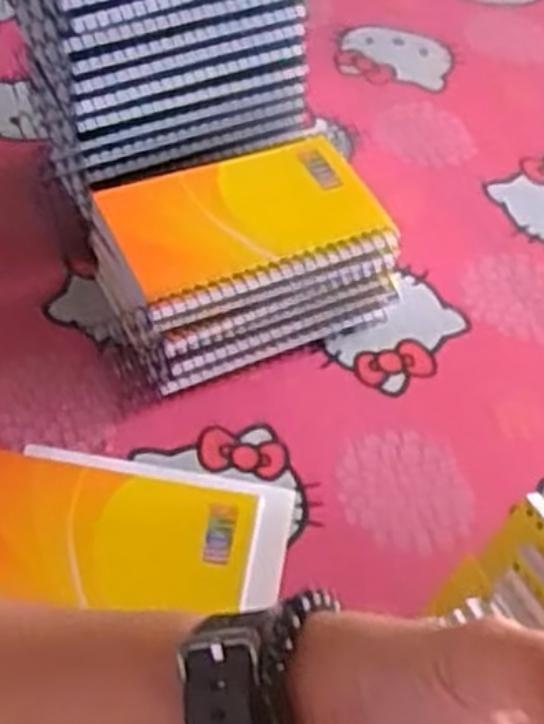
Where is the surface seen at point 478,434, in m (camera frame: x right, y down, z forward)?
(0.103, 0.036, 0.534)

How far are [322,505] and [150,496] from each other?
8.1cm

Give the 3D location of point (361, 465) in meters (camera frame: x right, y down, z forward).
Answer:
(0.043, 0.050, 0.512)

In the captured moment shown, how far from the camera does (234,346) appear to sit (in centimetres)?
52.6

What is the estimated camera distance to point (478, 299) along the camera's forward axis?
0.592 meters

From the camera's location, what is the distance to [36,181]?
0.619 metres

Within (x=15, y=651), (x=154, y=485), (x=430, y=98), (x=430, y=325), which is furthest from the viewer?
(x=430, y=98)

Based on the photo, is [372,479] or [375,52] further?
[375,52]

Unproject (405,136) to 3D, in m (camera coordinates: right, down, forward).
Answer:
(0.087, -0.147, 0.688)

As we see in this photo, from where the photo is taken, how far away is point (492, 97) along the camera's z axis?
2.363ft

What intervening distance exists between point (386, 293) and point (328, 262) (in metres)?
0.062

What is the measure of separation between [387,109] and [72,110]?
261 millimetres

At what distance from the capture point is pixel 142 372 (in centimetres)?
50.0

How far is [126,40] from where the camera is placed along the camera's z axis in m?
0.507

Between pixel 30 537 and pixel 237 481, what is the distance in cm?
9.9

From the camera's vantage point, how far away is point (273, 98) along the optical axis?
22.68 inches

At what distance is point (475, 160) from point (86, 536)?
35.6cm

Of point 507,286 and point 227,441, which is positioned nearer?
point 227,441

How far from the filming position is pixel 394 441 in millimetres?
521

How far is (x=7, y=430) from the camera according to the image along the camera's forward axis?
513 millimetres

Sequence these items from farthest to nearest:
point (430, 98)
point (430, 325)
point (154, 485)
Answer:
point (430, 98) > point (430, 325) > point (154, 485)

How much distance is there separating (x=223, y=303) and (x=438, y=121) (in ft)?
0.912

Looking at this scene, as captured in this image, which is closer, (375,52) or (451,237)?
(451,237)
